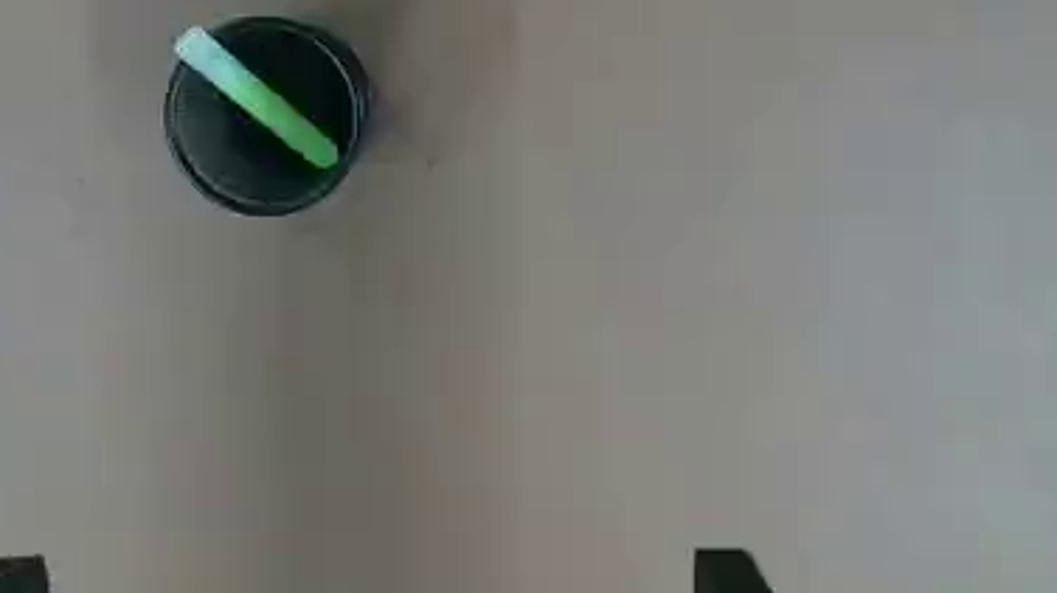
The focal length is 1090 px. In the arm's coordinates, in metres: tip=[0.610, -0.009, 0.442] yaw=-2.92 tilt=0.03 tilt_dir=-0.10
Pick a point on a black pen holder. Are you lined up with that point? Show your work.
Black pen holder: at (226, 144)
Going straight down, the gripper lands at: (453, 192)
Gap right in the image ≈ -0.100 m
Gap up in the image ≈ 0.034 m
Image right, in the arm's axes = (cos(yaw), sin(yaw)) = (cos(-2.92), sin(-2.92)) = (-0.976, -0.220)
Image up, in the arm's axes = (-sin(yaw), cos(yaw)) = (0.220, -0.976)
Move = gap right × image right + gap up × image up = -0.100 × (-0.976, -0.220) + 0.034 × (0.220, -0.976) = (0.105, -0.011) m
Target = tip + move = (0.610, -0.009) + (0.105, -0.011) = (0.715, -0.020) m
Distance to move = √(0.105² + (-0.011)²) = 0.106 m
Lined up (within 0.02 m)? 0.106 ≥ 0.02, so no
